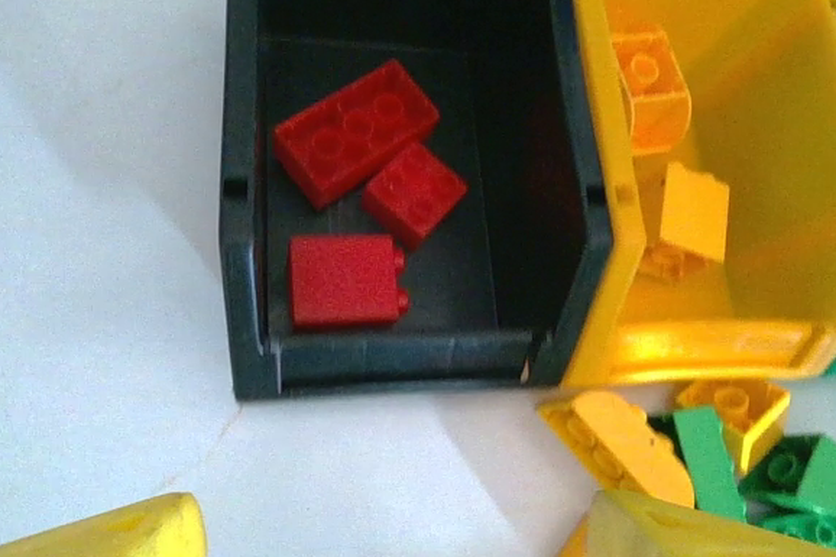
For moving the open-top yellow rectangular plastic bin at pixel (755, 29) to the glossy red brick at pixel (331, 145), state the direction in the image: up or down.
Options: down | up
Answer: down
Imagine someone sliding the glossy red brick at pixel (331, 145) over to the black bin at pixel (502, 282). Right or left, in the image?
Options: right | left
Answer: right
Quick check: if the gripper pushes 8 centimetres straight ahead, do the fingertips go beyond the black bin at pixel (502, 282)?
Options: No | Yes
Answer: No
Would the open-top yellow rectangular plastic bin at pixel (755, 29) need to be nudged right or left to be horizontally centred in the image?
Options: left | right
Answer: left
